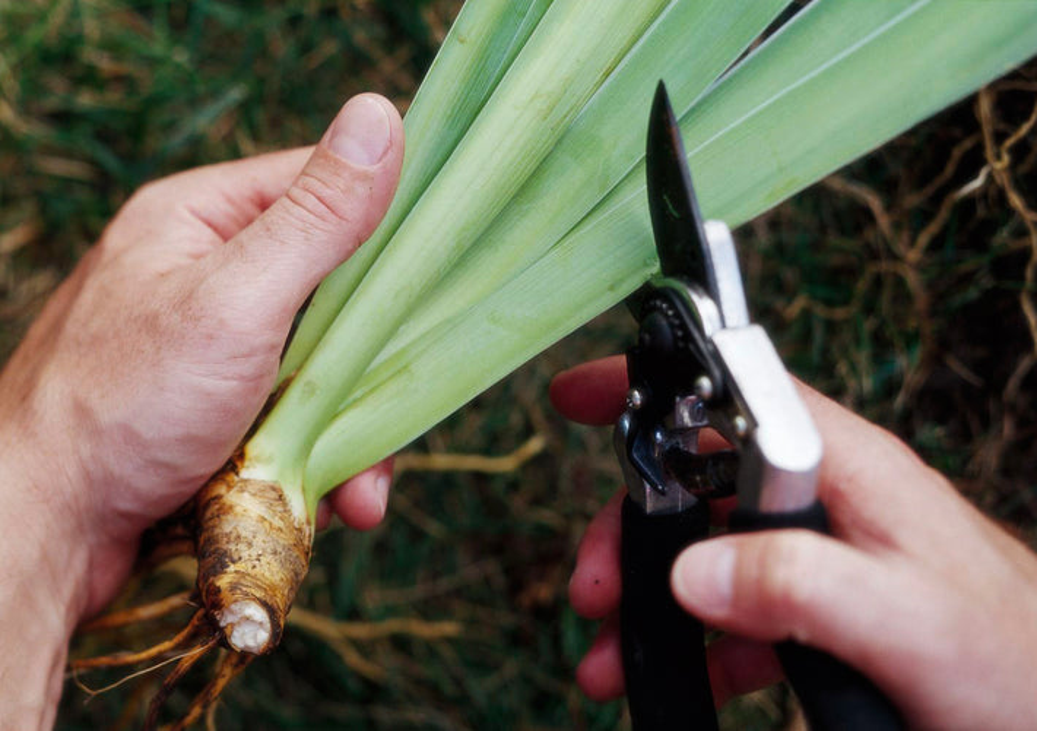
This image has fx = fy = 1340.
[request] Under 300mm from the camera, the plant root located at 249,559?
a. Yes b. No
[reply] b. No
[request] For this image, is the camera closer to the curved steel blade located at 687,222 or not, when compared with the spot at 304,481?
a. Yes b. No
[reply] a. Yes
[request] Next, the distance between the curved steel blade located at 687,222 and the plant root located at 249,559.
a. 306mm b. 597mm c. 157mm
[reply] c. 157mm
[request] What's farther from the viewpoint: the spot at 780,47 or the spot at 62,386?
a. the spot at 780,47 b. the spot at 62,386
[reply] b. the spot at 62,386
